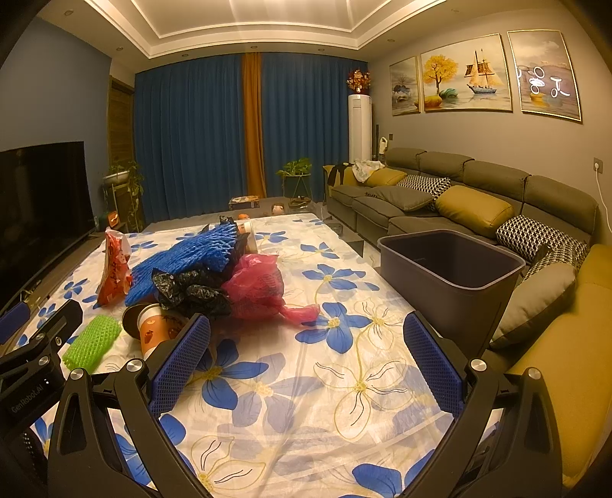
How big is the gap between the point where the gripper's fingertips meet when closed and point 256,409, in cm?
14.2

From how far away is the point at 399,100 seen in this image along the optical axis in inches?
96.20

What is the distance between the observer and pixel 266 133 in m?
3.01

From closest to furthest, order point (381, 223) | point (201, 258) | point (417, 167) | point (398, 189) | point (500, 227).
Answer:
point (201, 258)
point (500, 227)
point (381, 223)
point (398, 189)
point (417, 167)

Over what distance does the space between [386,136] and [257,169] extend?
190.3cm

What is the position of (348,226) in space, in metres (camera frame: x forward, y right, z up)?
(2.423, 0.460, 0.249)

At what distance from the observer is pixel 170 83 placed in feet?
7.59

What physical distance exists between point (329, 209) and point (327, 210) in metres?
0.13

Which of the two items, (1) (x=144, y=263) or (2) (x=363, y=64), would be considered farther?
(2) (x=363, y=64)

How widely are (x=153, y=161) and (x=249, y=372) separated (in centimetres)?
352.4

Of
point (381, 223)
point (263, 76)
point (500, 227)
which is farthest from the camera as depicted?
point (263, 76)

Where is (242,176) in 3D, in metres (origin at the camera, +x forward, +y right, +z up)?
(3.178, -0.875, 1.048)

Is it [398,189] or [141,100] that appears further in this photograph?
[141,100]

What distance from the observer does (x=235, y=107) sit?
9.010 feet

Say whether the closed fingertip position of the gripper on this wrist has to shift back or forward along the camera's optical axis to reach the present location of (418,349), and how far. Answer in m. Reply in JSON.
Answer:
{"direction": "back", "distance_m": 0.042}

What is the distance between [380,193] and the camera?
2031mm

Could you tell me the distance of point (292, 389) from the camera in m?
0.21

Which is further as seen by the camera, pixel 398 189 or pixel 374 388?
pixel 398 189

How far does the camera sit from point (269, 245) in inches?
21.96

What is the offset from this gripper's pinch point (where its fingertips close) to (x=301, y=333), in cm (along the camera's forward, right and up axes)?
(16.4, -0.4, -7.0)

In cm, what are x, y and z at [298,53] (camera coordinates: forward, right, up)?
(257.9, -8.4, 289.7)

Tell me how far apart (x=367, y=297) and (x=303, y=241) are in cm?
25.7

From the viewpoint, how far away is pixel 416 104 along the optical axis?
7.144 ft

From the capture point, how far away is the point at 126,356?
228 mm

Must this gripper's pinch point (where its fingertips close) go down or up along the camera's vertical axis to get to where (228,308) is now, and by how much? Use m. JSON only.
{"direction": "down", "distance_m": 0.024}

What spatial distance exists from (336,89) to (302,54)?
0.76m

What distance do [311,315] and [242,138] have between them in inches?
127.46
